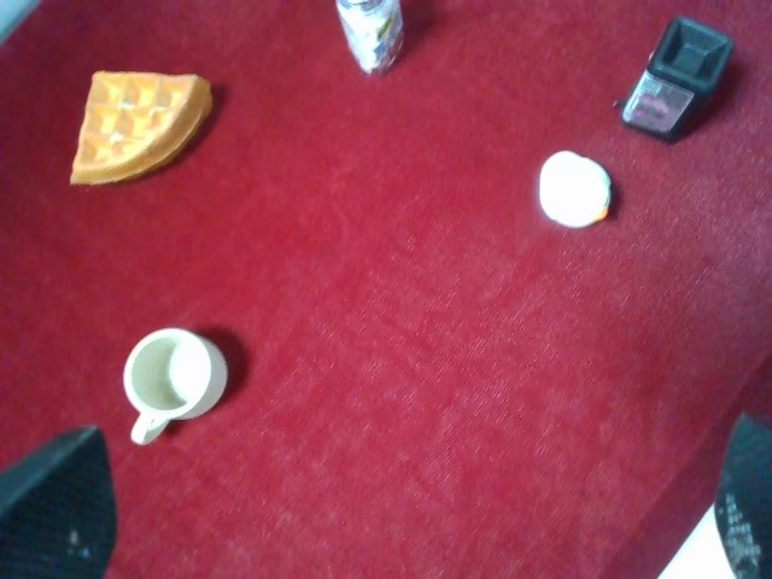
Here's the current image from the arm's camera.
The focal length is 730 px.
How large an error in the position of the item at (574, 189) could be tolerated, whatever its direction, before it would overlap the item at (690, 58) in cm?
4
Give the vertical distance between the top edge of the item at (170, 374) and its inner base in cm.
3
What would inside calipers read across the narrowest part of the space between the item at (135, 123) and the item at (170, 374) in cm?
11
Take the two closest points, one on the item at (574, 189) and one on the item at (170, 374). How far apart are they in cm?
23
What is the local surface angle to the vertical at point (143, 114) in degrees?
84
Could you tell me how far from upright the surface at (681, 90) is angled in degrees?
3
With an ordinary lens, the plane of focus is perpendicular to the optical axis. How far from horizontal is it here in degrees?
12
